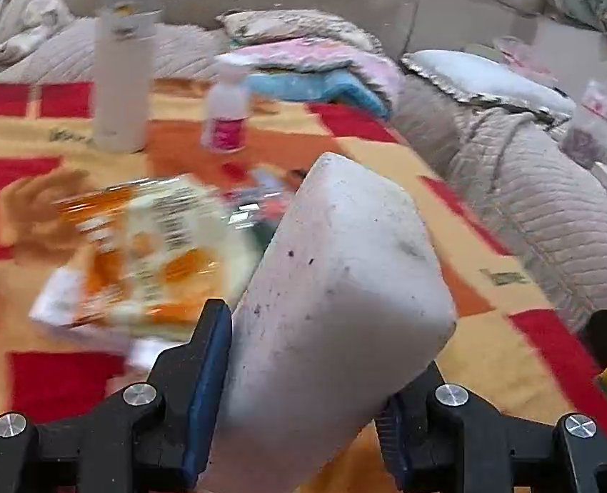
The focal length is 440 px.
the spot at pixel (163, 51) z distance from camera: 108.8cm.
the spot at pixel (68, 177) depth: 37.3cm.
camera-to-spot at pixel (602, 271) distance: 83.4cm.
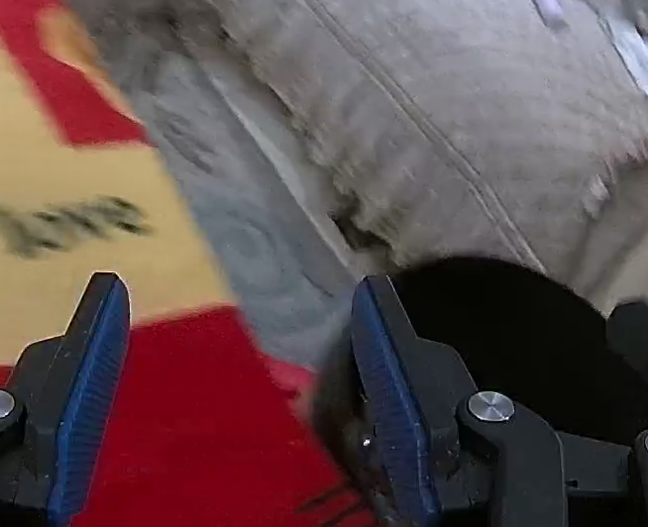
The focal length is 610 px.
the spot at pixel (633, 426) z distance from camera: 30.9cm.
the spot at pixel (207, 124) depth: 102.9cm.
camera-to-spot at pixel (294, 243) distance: 94.7cm.
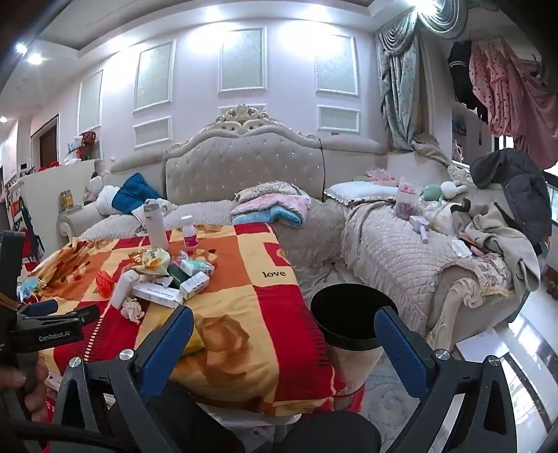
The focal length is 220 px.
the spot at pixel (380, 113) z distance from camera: 189.6cm.
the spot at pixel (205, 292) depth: 47.0cm.
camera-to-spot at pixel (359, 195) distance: 155.8cm.
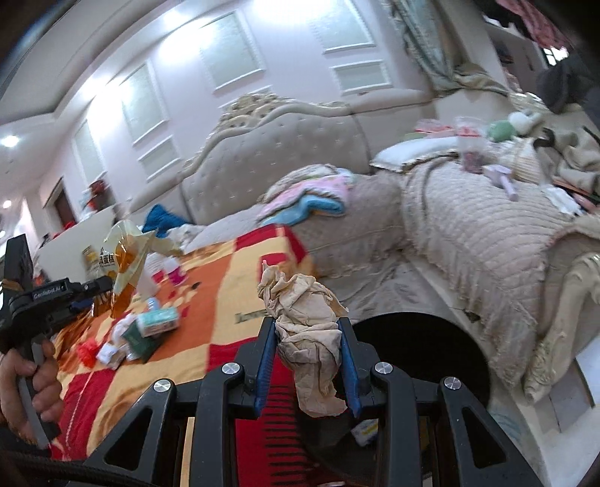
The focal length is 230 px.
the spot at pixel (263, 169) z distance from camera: 154.8cm.
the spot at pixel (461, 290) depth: 70.7cm.
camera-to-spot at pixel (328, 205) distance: 102.8cm.
